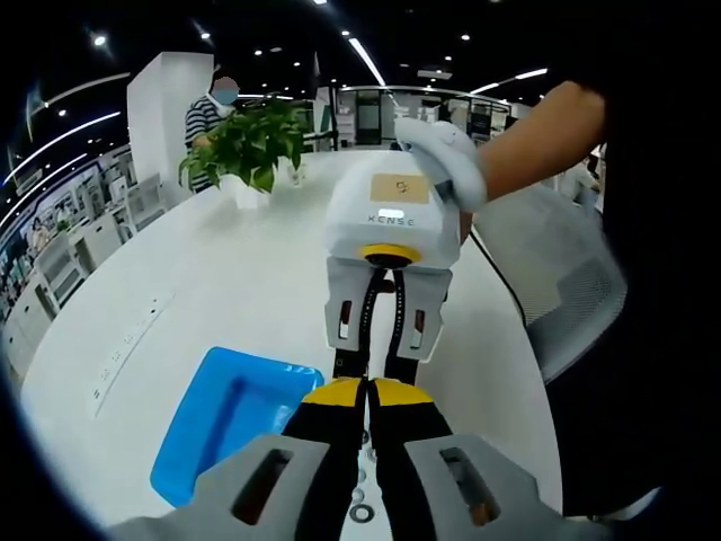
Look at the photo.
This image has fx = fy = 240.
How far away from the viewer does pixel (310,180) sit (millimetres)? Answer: 877 millimetres.
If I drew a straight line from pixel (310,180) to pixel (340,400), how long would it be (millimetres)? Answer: 916 millimetres.
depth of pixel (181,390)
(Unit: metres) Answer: 0.193 metres.
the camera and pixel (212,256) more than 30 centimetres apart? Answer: Yes.
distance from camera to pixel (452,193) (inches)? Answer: 4.3 inches.
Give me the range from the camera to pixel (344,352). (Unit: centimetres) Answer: 15.7 centimetres.
